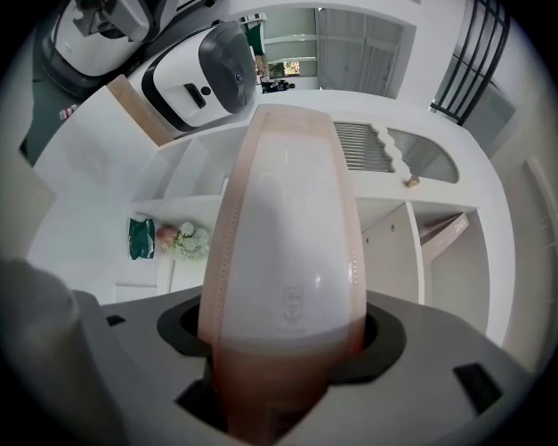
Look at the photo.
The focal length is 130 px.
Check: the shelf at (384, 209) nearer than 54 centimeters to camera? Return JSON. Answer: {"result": true}
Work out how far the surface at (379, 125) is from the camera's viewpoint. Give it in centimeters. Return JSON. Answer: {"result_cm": 25.8}
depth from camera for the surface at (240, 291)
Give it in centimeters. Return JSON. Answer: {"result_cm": 6.9}
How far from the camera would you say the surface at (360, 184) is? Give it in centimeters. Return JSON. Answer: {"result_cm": 20.9}
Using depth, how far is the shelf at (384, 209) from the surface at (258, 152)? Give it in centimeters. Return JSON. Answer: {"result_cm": 26.8}
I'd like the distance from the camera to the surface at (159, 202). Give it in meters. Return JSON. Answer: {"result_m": 0.299}
